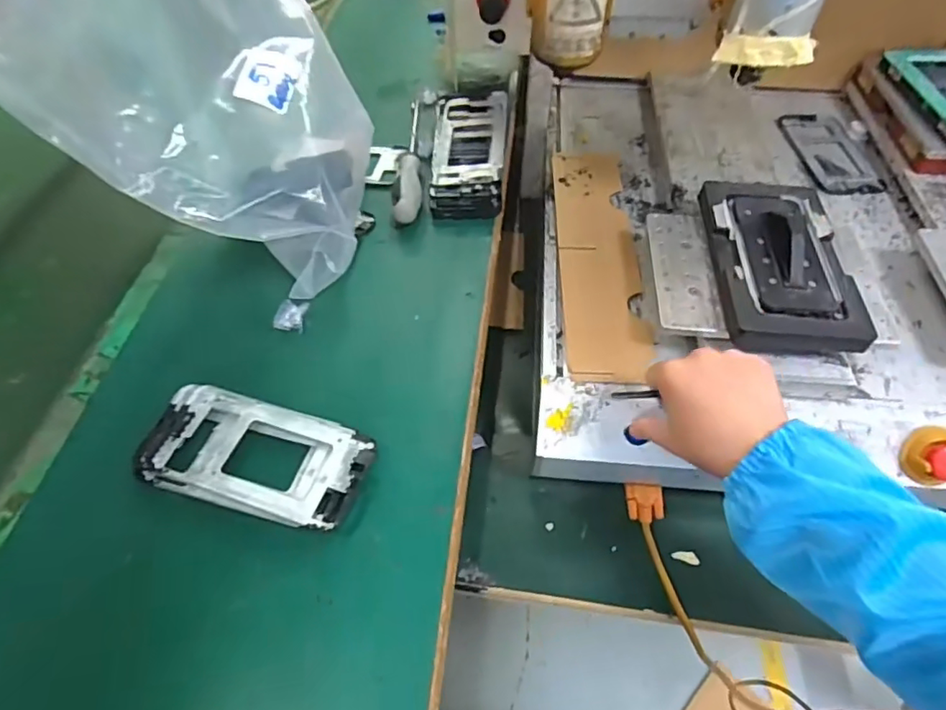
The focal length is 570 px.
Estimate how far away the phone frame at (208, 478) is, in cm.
42.1
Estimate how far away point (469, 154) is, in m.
0.61
